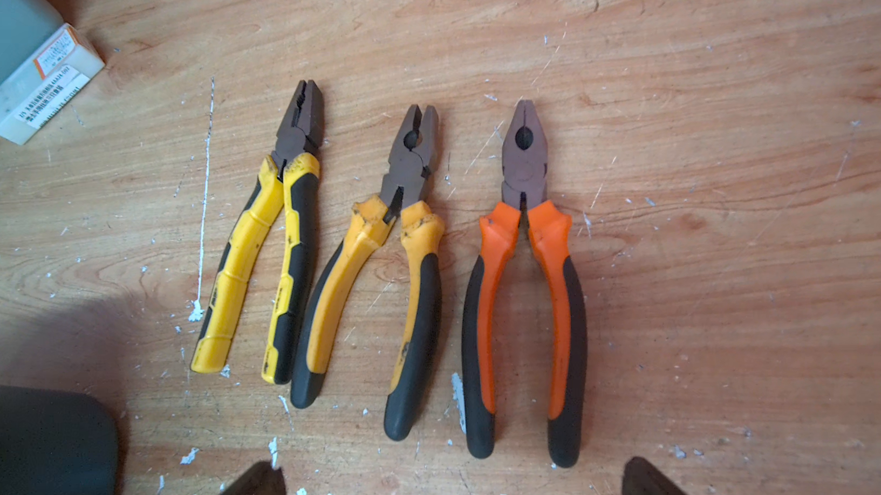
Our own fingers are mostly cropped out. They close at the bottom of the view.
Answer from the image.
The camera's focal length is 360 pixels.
- gripper-frame up/down to the white carton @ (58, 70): Up by 94 millimetres
- gripper-frame up/down to the long-nosed orange-and-black-handled steel pliers @ (526, 137): Up by 62 millimetres
- the white carton lateral side vs the fingertips: Left
- fingertip approach offset of the long-nosed orange-and-black-handled steel pliers @ (526, 137): 139 millimetres
- the long-nosed orange-and-black-handled steel pliers @ (526, 137) lateral position vs fingertips: Right by 39 millimetres
